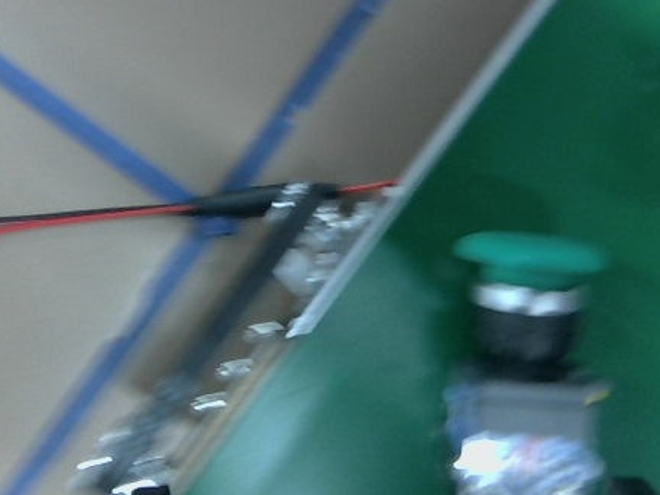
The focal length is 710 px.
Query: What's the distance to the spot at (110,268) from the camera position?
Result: 0.281 m.
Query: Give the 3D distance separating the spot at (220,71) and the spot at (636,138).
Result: 0.154 m.
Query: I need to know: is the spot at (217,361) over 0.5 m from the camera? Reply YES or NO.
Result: NO.
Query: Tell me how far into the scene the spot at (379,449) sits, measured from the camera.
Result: 0.216 m.
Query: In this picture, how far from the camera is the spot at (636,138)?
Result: 0.211 m.
